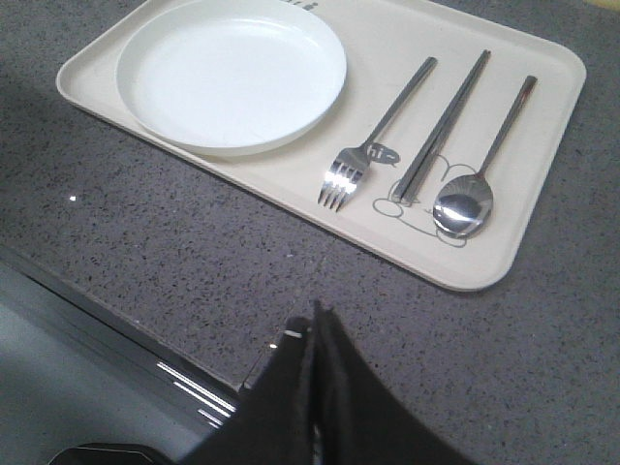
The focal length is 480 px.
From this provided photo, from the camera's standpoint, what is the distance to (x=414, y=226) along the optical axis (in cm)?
32.7

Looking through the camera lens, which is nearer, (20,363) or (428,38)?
(428,38)

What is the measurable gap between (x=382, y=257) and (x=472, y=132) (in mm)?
141

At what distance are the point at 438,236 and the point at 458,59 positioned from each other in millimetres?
188

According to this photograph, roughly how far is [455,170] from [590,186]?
95 millimetres

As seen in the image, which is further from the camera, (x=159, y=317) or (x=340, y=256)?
(x=340, y=256)

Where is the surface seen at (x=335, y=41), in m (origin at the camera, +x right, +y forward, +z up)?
(0.024, 0.403, 0.152)

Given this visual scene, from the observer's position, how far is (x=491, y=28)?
0.43 metres

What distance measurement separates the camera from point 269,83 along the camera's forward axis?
0.40 m

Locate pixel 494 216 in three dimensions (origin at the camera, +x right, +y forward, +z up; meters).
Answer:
(0.130, 0.331, 0.003)

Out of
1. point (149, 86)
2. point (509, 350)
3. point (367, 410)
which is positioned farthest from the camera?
point (149, 86)

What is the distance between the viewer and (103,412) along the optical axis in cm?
97.2

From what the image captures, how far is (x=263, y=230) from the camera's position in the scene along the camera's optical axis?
12.84 inches

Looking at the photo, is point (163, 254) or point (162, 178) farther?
point (162, 178)

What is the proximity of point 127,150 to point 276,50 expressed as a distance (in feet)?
0.51

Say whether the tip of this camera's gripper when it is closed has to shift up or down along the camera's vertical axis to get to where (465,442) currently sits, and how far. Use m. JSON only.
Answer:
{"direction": "down", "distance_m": 0.085}

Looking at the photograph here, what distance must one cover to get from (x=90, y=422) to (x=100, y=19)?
816mm

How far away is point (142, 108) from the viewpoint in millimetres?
377

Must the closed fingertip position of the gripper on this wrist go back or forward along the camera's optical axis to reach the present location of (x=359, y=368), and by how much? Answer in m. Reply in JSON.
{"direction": "back", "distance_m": 0.029}

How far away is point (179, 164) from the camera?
1.173 ft

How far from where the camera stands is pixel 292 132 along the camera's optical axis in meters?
0.34

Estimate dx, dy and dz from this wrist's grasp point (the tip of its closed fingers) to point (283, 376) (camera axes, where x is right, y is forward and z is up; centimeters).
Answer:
(-0.7, -3.2, 0.4)

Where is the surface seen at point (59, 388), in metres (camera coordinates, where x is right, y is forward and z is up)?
(-0.511, 0.995, -0.347)

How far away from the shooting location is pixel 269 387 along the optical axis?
0.266ft

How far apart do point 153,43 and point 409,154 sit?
241 mm

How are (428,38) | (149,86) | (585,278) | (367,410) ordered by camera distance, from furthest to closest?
1. (428,38)
2. (149,86)
3. (585,278)
4. (367,410)

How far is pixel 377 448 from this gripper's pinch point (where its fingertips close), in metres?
0.05
